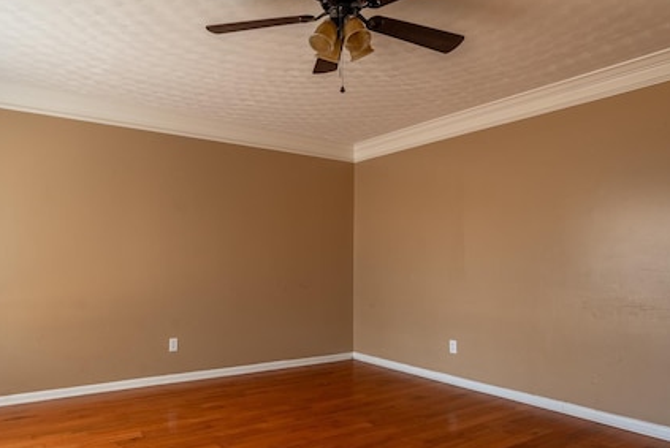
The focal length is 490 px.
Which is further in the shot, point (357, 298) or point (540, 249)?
point (357, 298)

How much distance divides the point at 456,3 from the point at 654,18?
42.4 inches

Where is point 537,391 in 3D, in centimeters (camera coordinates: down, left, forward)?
(128, -154, 367)

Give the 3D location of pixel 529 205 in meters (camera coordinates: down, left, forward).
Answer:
(-0.13, -1.49, 3.85)

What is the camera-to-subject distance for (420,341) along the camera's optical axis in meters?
4.61

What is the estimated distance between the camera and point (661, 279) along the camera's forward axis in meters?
3.12

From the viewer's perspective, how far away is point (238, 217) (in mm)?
4632

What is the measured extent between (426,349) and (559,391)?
127 centimetres

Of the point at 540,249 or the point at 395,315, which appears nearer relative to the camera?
the point at 540,249

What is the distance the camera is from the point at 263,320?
4716 millimetres

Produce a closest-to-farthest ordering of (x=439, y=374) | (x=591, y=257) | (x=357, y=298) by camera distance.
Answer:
(x=591, y=257) → (x=439, y=374) → (x=357, y=298)

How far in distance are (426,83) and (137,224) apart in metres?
2.57

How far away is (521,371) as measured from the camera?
3.79 metres

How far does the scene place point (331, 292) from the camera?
17.1 ft

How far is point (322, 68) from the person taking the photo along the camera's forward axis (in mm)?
2850

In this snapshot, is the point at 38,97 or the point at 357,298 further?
the point at 357,298

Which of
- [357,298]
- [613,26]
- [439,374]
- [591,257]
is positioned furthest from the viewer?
[357,298]

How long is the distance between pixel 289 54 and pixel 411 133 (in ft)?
6.54

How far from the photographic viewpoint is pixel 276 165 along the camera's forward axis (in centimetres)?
493

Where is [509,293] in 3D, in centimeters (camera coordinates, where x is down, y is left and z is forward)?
(57, -139, 393)

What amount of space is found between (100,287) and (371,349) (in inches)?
109

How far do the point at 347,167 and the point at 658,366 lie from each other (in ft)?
11.2

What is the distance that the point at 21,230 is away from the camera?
3.57m
